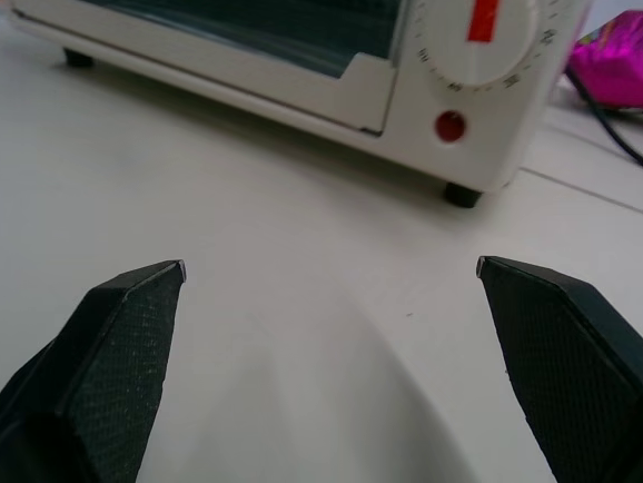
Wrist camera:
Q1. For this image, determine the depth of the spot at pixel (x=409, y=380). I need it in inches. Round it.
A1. 5

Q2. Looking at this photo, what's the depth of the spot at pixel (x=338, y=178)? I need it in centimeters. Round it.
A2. 23

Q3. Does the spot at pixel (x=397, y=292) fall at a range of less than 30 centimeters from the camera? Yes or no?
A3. yes

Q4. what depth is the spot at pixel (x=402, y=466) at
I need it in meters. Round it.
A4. 0.10

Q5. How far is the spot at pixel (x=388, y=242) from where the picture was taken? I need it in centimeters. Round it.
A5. 19

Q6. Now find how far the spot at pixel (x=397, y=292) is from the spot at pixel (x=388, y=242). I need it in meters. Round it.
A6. 0.03

